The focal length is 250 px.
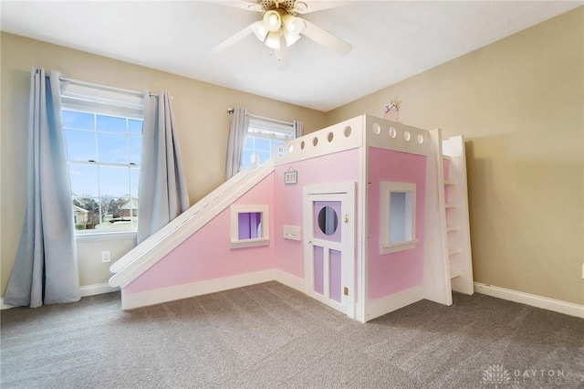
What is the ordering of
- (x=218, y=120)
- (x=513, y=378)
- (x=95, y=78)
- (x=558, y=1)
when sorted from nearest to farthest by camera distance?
(x=513, y=378)
(x=558, y=1)
(x=95, y=78)
(x=218, y=120)

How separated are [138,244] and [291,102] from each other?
3.09 meters

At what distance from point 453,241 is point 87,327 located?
3585 millimetres

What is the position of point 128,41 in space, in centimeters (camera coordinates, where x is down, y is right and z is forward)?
(-158, -169, 259)

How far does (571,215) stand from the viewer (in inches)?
86.0

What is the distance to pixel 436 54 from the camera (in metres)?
2.82

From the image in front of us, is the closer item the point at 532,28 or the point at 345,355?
the point at 345,355

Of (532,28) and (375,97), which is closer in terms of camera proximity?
(532,28)

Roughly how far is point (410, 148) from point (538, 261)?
5.23 feet

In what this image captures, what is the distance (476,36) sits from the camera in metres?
2.50

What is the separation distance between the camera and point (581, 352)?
1.66m

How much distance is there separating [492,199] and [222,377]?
2.98m

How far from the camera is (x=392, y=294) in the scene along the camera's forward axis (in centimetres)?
234

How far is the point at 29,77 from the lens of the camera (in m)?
2.53

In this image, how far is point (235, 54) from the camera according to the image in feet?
9.25

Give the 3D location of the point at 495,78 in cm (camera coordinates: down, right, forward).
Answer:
(-120, 212, 261)

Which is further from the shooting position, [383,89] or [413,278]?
[383,89]

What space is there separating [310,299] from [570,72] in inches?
123

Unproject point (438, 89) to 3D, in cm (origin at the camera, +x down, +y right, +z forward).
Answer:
(-128, 180, 308)

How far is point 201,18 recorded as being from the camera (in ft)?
7.45

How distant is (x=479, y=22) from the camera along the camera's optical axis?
91.0 inches

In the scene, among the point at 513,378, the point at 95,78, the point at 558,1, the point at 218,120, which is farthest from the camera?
the point at 218,120

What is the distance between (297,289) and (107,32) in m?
3.26
